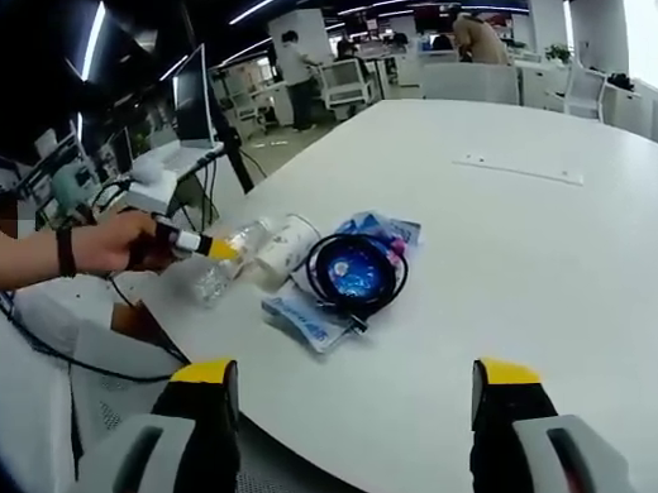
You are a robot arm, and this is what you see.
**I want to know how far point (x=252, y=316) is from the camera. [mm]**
345 mm.

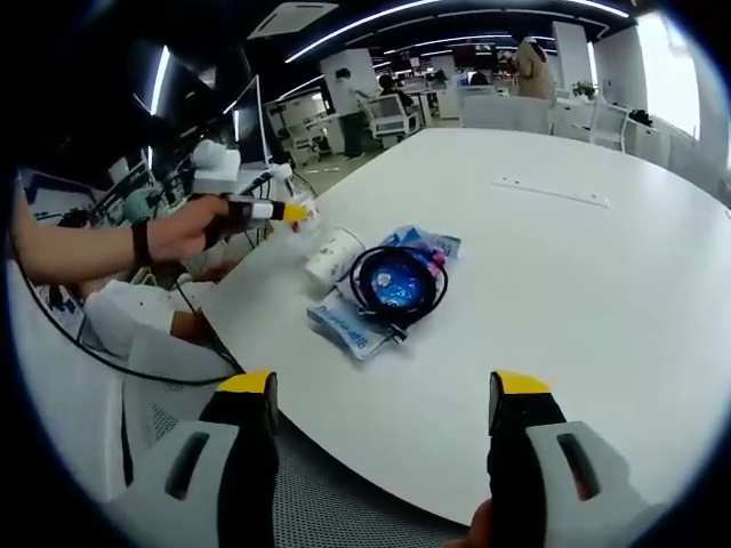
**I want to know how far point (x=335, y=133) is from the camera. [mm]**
3792 mm.

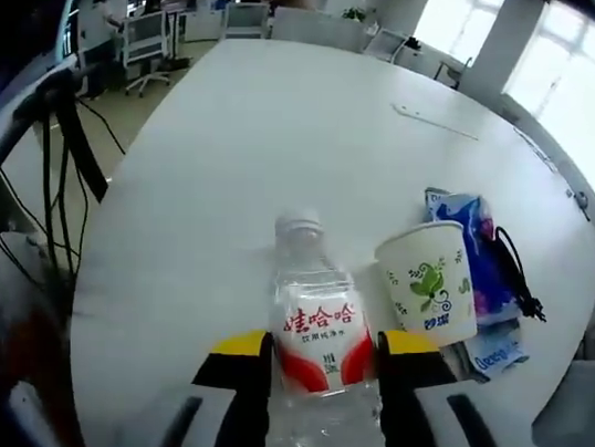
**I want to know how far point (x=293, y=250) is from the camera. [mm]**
130 mm.

